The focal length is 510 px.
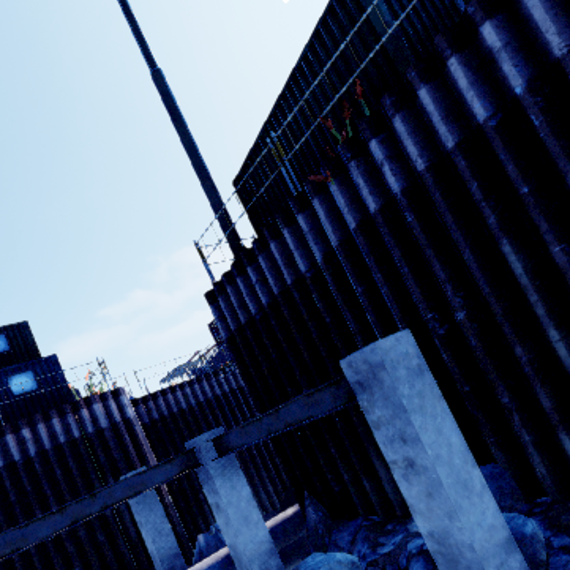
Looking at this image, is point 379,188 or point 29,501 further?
point 29,501

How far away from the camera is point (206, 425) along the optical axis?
78.1ft

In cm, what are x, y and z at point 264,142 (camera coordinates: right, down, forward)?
(-51, -318, 1219)

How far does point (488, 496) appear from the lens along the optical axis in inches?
206

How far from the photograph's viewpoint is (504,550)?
4999mm

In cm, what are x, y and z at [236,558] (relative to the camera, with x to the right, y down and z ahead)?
(-92, 510, 878)

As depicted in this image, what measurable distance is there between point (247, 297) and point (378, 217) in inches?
157

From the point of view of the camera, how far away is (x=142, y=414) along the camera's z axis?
73.1 ft

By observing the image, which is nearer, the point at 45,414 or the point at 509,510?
the point at 509,510

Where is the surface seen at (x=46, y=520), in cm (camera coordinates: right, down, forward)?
(-377, 371, 737)

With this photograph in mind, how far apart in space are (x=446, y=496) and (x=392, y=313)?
378 cm

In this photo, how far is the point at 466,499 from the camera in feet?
16.5

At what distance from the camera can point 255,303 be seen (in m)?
11.0

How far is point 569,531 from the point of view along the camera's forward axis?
5776 millimetres

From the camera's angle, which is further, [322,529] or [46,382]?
[46,382]

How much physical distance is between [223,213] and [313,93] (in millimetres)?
3552

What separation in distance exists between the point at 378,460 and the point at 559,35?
22.0 feet

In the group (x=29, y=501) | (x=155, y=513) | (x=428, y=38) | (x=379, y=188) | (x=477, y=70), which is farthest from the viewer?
(x=29, y=501)

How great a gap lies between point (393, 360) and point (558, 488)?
134 inches

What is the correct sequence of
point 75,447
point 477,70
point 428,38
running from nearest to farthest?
point 477,70
point 428,38
point 75,447

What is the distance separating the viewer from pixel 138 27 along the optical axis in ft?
45.7

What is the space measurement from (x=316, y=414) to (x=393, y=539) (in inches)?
128

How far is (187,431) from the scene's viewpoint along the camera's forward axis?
23142mm
